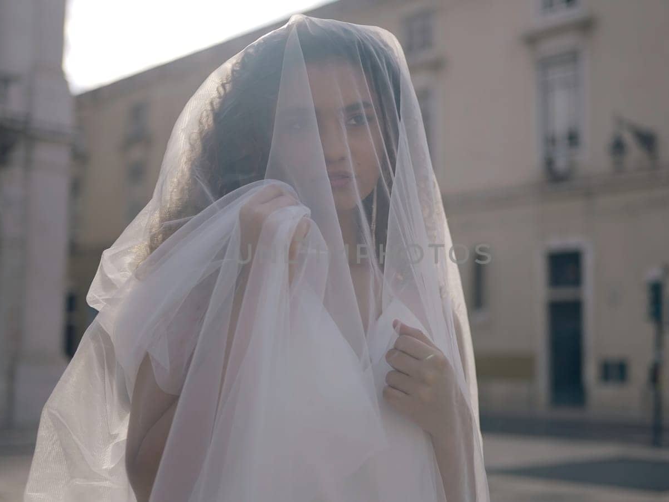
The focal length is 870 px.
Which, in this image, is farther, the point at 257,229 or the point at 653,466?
the point at 653,466

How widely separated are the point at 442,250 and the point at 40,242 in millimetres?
13205

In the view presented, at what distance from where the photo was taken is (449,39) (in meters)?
22.0

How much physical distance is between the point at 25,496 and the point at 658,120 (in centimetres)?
1808

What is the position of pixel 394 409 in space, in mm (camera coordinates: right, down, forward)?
(107, 282, 1545)

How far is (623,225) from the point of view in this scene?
724 inches

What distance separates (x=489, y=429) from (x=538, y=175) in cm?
768

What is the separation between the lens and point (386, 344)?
5.32ft

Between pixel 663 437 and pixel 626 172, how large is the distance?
6.89m

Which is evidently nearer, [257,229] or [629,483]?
[257,229]

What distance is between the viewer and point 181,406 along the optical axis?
1439 millimetres

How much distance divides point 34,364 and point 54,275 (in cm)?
150

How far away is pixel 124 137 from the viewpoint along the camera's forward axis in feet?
90.9

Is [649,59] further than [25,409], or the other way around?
[649,59]

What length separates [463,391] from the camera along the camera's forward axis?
5.38ft

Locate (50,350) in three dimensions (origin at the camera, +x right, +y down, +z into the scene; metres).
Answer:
(-4.56, 1.59, 14.10)

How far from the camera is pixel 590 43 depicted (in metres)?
19.2

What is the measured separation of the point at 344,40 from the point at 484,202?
19852 mm

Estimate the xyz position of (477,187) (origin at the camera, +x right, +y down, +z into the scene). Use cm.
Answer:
(354, -157, 2143)

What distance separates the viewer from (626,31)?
18.5 meters

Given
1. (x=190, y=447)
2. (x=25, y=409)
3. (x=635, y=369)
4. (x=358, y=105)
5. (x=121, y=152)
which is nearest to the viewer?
(x=190, y=447)

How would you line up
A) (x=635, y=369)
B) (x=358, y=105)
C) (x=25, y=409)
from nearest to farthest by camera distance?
(x=358, y=105)
(x=25, y=409)
(x=635, y=369)

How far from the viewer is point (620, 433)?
14.0 meters
